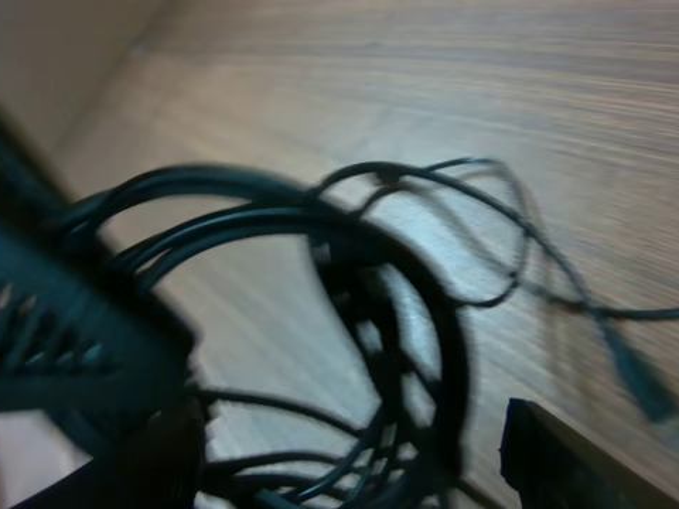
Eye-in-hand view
> What's the distance from my viewpoint to the surface at <287, 332>, in cm? Format: JSON
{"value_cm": 29.3}
> For this image, determine the depth of the surface at <434, 167>. I need it in cm. Format: JSON
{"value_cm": 28.5}
> Please verify whether the lens is less than 60 cm from the surface at <245, 262>. Format: JSON
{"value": true}
> The surface at <268, 205> closer than 18 cm to the lens? Format: JSON
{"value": true}
